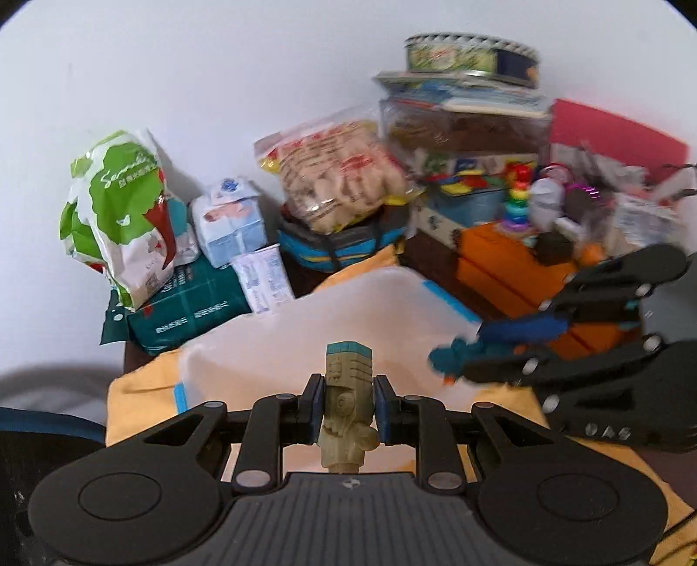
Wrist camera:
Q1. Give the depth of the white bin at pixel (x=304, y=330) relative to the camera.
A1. Roughly 34.7 centimetres

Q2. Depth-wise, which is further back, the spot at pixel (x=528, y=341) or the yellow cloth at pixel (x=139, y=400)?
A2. The yellow cloth at pixel (x=139, y=400)

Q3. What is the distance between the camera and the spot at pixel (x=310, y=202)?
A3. Roughly 51.9 centimetres

